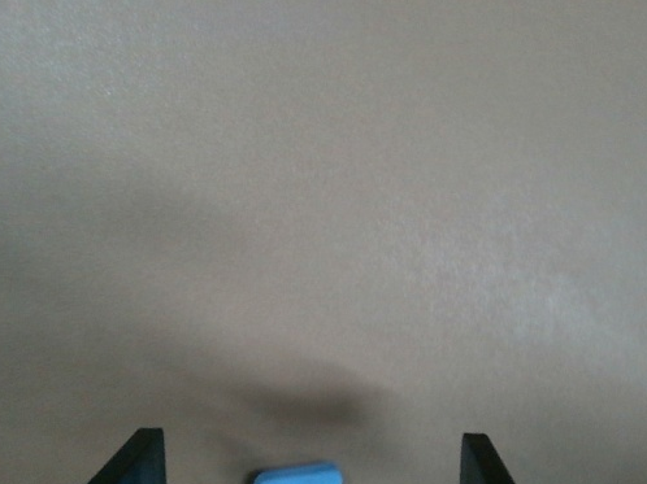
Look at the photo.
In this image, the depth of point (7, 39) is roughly 17.3 cm.
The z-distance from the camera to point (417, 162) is 18.5 cm.
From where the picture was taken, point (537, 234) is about 18.9 cm away.
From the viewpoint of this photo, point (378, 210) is 18.4 cm away.
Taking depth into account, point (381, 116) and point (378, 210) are 3.4 cm apart.
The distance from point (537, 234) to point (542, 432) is 7.8 cm.
